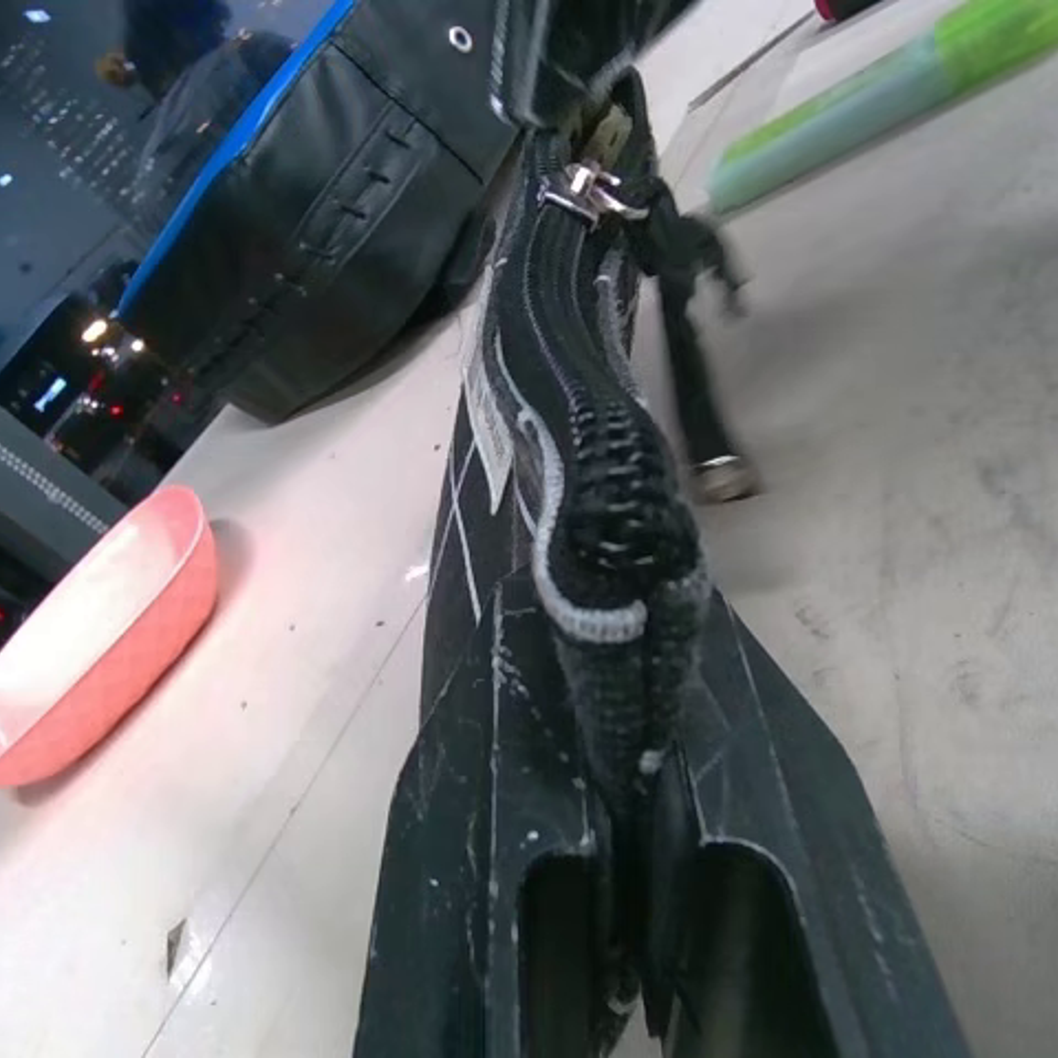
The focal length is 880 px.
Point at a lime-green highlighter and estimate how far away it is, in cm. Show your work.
Pixel: (900, 87)
Opposite edges: (875, 62), (905, 124)
Span in the image = √((905 - 875)² + (124 - 62)²) = 69 px
Physical span ≈ 2.2 cm
Distance = focal length · physical span / span in the image = 880 · 2.2 / 69 = 28.1 cm
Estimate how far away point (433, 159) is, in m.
0.415
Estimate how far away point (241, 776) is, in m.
0.265
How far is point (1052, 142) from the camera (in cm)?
20.8
